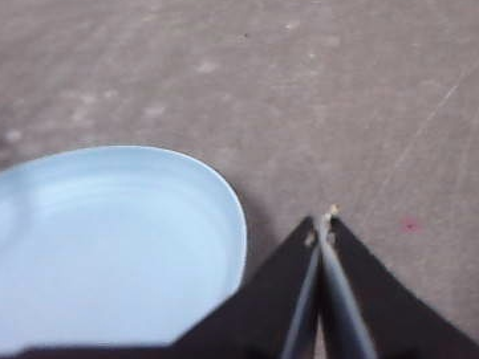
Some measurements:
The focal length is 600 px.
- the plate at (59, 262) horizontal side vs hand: left
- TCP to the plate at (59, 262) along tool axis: 14.9 cm
